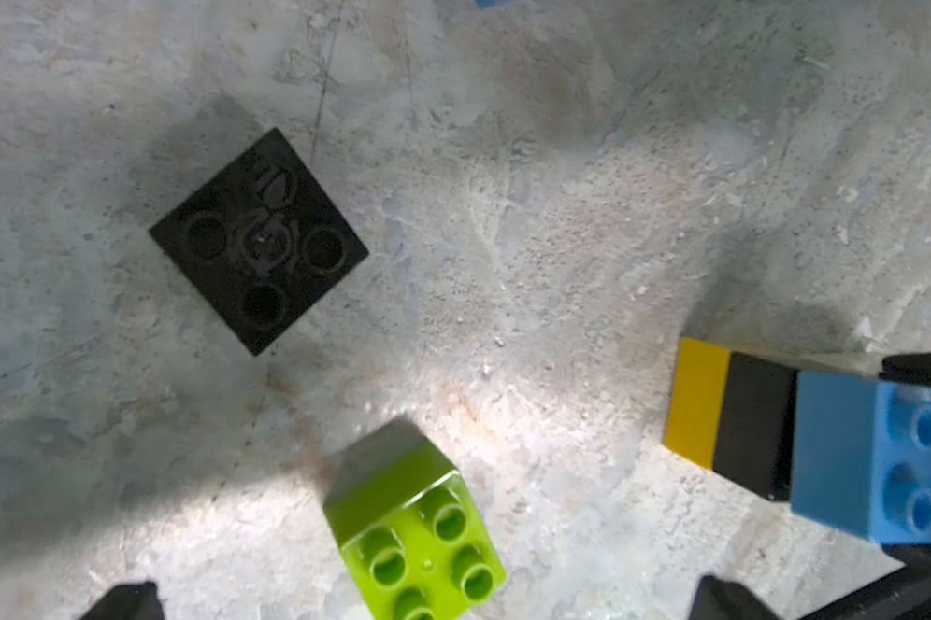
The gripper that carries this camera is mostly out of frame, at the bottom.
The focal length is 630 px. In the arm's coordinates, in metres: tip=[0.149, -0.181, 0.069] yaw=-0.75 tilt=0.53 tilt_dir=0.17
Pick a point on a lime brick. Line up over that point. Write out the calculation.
Lime brick: pixel (406, 522)
Going straight down, the gripper lands at: (337, 458)
Offset right in the image ≈ 0.012 m
Offset up in the image ≈ -0.009 m
Image right, in the arm's axes = (cos(yaw), sin(yaw)) = (cos(-0.75), sin(-0.75)) = (0.732, -0.682)
Image up, in the arm's axes = (-sin(yaw), cos(yaw)) = (0.682, 0.732)
Move = offset right × image right + offset up × image up = 0.012 × (0.732, -0.682) + (-0.009) × (0.682, 0.732) = (0.003, -0.015) m
Target = tip + move = (0.149, -0.181) + (0.003, -0.015) = (0.152, -0.196) m
Distance to move = √(0.003² + (-0.015)²) = 0.015 m
Lined up already (within 0.02 m)? 0.015 < 0.02, so yes
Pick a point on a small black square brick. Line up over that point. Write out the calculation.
Small black square brick: pixel (262, 242)
Going straight down, the gripper lands at: (337, 458)
Offset right in the image ≈ -0.019 m
Offset up in the image ≈ 0.051 m
Image right, in the arm's axes = (cos(yaw), sin(yaw)) = (cos(-0.75), sin(-0.75)) = (0.732, -0.682)
Image up, in the arm's axes = (-sin(yaw), cos(yaw)) = (0.682, 0.732)
Move = offset right × image right + offset up × image up = -0.019 × (0.732, -0.682) + 0.051 × (0.682, 0.732) = (0.021, 0.050) m
Target = tip + move = (0.149, -0.181) + (0.021, 0.050) = (0.170, -0.131) m
Distance to move = √(0.021² + 0.050²) = 0.054 m
Lined up already (within 0.02 m)? 0.054 ≥ 0.02, so no
